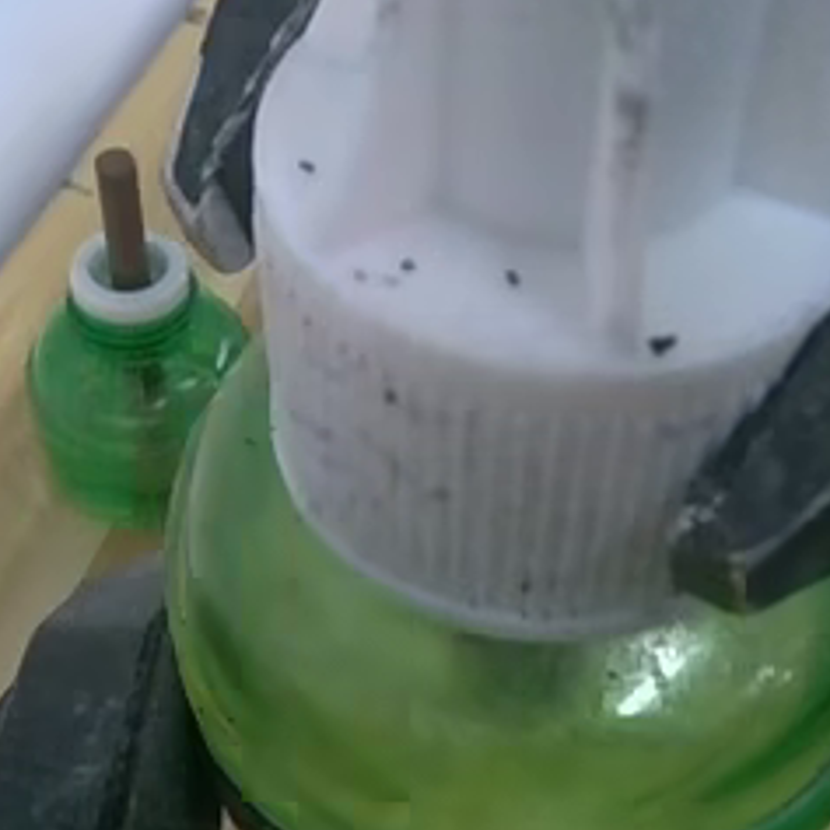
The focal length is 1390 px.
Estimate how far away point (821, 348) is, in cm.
6.0
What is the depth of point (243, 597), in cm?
6.9
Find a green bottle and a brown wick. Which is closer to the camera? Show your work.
Green bottle: pixel (523, 824), depth ~ 6.5 cm
Brown wick: pixel (117, 169), depth ~ 21.9 cm
Depths: 6.5 < 21.9
Closer: green bottle
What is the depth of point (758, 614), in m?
0.064
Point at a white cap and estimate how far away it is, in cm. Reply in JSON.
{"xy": [586, 334], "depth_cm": 5.2}
